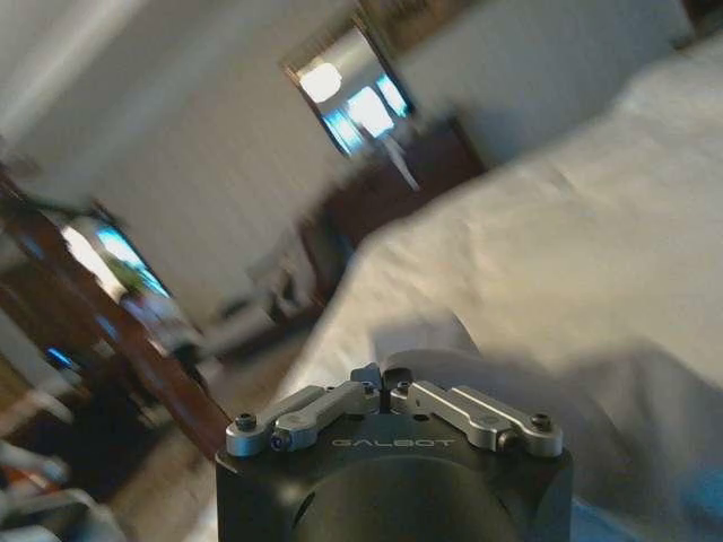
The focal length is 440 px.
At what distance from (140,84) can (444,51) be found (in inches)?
100.16

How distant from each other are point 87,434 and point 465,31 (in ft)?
13.24

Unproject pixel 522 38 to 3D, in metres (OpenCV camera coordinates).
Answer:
(1.202, -1.704, 3.165)

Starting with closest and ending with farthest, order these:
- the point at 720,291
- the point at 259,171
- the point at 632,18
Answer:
the point at 720,291 < the point at 632,18 < the point at 259,171

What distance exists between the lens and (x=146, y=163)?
4116mm

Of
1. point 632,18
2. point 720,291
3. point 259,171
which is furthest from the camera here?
point 259,171

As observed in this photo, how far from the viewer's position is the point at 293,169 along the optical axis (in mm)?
3866

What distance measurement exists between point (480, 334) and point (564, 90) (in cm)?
319.9

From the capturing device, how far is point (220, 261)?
14.340ft

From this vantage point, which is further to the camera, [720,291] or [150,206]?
[150,206]

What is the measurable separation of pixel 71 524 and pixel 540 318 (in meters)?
2.30

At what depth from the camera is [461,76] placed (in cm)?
333.5

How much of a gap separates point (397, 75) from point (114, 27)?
1.96 metres

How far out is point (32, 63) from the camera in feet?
9.35

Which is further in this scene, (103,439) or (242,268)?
(242,268)

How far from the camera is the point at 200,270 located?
4453 mm

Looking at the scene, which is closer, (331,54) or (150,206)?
(331,54)

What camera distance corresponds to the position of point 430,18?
322.7cm

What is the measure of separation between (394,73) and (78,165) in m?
3.16

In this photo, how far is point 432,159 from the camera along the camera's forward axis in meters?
3.15

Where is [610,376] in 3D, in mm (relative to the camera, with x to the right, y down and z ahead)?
(208, 83, 358)

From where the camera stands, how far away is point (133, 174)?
13.727ft

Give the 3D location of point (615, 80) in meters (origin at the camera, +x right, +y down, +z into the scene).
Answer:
(1.862, -1.395, 3.145)
